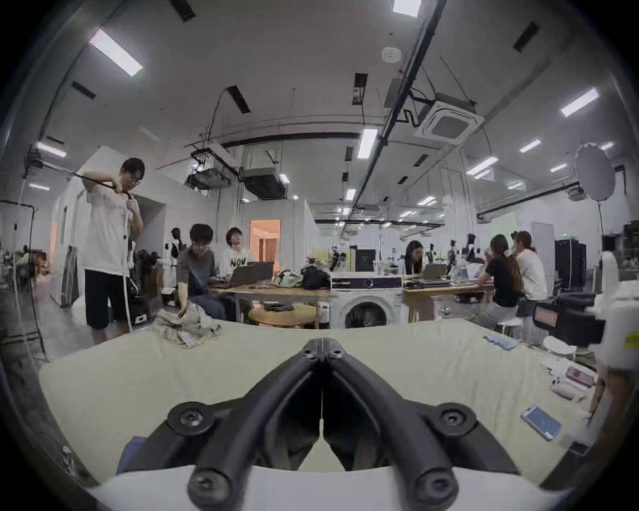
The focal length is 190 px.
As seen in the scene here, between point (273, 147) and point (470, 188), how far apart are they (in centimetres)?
735.4

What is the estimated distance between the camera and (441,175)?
570.2 cm

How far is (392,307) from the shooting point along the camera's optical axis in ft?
4.676

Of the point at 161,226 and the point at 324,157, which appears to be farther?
the point at 324,157

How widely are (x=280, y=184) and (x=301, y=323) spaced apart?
5.149 m

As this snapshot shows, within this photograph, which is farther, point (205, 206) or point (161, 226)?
point (205, 206)

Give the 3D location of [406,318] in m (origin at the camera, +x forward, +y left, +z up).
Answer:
(1.464, -0.743, -0.535)

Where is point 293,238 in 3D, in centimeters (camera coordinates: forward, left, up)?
(639.4, 90.0, 61.9)

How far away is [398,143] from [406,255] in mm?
5620

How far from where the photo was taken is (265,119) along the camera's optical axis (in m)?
4.601

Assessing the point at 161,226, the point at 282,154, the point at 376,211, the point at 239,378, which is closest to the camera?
the point at 239,378

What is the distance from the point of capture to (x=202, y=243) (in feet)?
4.780

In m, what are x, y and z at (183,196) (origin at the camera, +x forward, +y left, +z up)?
(4.345, 3.877, 1.707)

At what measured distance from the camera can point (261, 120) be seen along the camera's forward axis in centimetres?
462.9

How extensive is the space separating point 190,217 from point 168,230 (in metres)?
0.999

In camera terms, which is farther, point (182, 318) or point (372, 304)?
point (372, 304)

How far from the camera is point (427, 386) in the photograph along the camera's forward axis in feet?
1.474

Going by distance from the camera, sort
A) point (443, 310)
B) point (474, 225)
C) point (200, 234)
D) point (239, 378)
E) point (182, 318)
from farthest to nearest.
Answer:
point (474, 225) → point (443, 310) → point (200, 234) → point (182, 318) → point (239, 378)

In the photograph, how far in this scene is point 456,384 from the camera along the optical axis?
0.416 m

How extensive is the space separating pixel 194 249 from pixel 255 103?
485.0 cm

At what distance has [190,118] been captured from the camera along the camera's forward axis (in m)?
3.828

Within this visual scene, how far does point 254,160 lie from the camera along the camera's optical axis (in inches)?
249.49

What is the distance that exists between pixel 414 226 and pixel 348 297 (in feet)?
25.062
